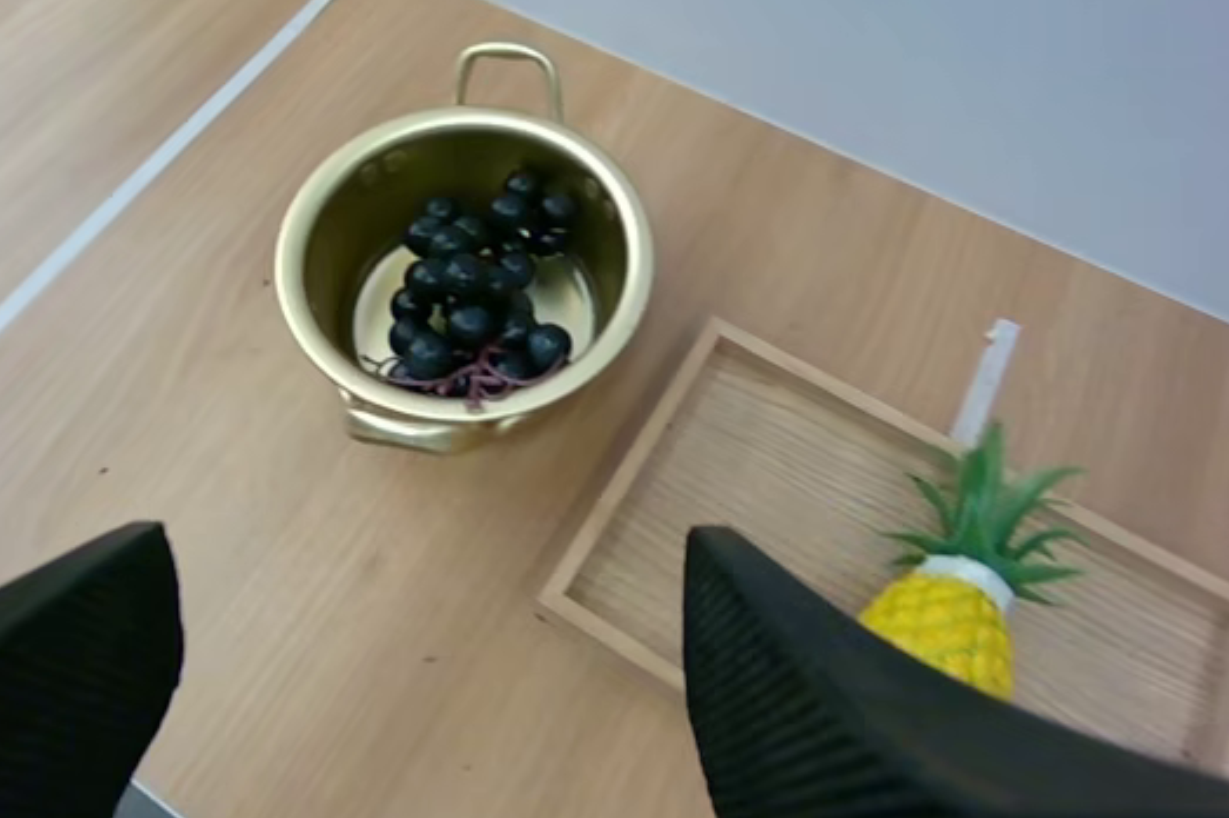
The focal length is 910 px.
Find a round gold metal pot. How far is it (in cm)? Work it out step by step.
Pixel: (341, 257)
Endpoints: (310, 358), (609, 162)
Size in pixels = sqrt((609 - 310)**2 + (358 - 162)**2) = 358 px
Actual size ~ 16.3 cm
Distance = focal length * actual size / size in pixels = 910 * 16.3 / 358 = 41.4 cm
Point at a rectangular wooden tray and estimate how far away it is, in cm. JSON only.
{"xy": [1150, 661], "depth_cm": 37.4}
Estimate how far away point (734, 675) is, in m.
0.09
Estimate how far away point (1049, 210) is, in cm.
47.1
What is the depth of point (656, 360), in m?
0.45
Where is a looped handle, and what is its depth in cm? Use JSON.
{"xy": [497, 50], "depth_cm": 43.5}
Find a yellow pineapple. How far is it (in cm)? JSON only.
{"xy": [941, 614], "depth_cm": 32.8}
